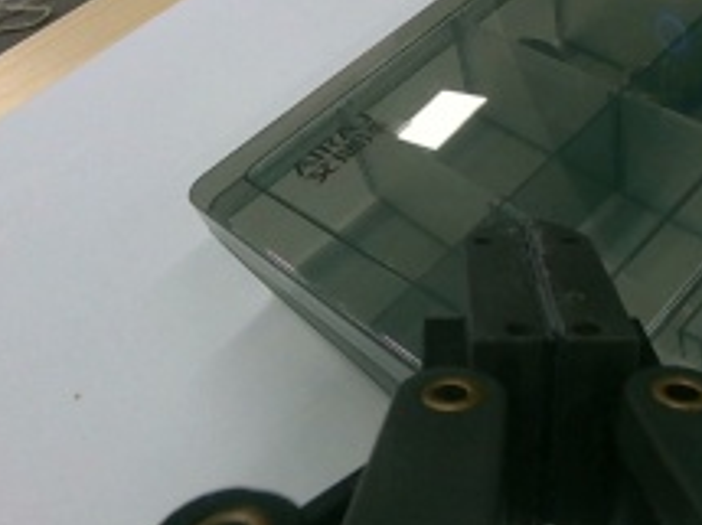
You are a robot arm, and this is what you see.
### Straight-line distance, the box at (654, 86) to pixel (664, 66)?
0.2 in

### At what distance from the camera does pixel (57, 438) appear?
8.6 in

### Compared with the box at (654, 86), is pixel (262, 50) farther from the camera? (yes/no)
yes

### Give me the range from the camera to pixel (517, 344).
2.7 in

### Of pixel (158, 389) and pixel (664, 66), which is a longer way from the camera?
pixel (158, 389)

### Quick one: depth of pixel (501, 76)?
8.3 in

